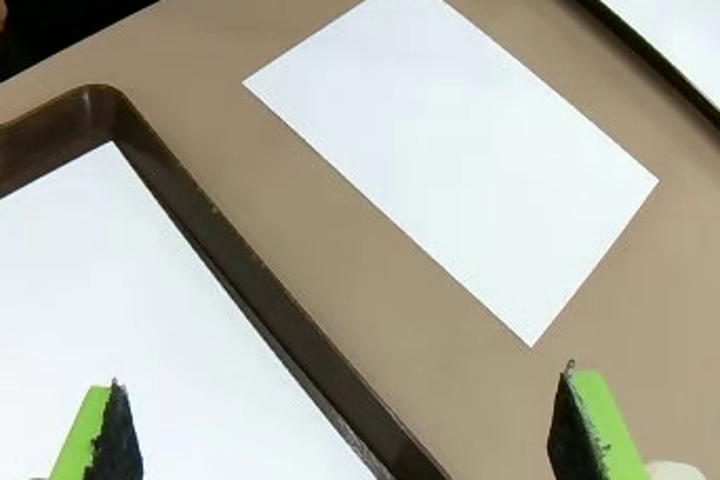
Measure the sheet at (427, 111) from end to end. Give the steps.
True size ~ 29.5 cm
Edges: (331, 23), (595, 265)
Size in pixels = sqrt((595 - 331)**2 + (265 - 23)**2) = 358 px
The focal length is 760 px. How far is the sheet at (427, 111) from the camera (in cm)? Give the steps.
Depth = focal length * true size / size in pixels = 760 * 29.5 / 358 = 62.6 cm
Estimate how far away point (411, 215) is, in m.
0.554
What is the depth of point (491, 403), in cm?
48.6
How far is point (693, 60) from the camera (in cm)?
70.1
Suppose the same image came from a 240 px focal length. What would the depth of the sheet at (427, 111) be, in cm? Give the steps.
Depth = focal length * true size / size in pixels = 240 * 29.5 / 358 = 19.8 cm
